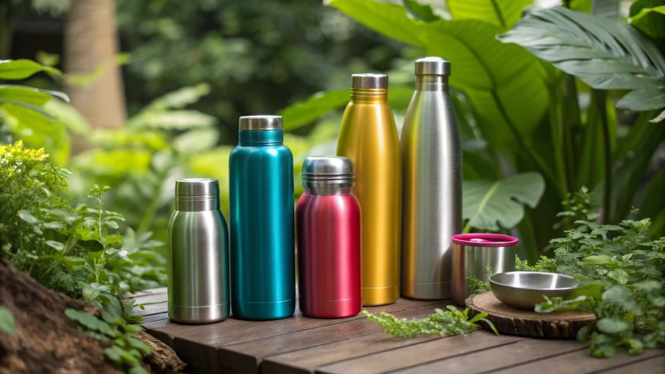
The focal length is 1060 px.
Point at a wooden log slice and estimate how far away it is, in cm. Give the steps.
Location: (528, 319)
Opposite edges: (466, 304), (594, 324)
Size in pixels = √((594 − 466)² + (324 − 304)²) = 130 px
Actual size ≈ 13.9 cm
Depth = focal length × actual size / size in pixels = 1060 × 13.9 / 130 = 113.3 cm
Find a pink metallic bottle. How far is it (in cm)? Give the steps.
Location: (329, 240)
Opposite edges: (326, 157), (331, 317)
Size in pixels = √((331 − 326)² + (317 − 157)²) = 160 px
Actual size ≈ 17.8 cm
Depth = focal length × actual size / size in pixels = 1060 × 17.8 / 160 = 117.9 cm
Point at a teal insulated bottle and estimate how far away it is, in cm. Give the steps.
Location: (262, 222)
Opposite edges: (260, 115), (263, 318)
Size in pixels = √((263 − 260)² + (318 − 115)²) = 203 px
Actual size ≈ 22.8 cm
Depth = focal length × actual size / size in pixels = 1060 × 22.8 / 203 = 119.1 cm
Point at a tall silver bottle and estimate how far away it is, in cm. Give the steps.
Location: (431, 184)
Opposite edges: (427, 298), (434, 57)
Size in pixels = √((434 − 427)² + (298 − 57)²) = 241 px
Actual size ≈ 29.1 cm
Depth = focal length × actual size / size in pixels = 1060 × 29.1 / 241 = 128.0 cm
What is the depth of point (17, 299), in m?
1.047
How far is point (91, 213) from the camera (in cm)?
120.4
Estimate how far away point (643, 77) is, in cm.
142.9
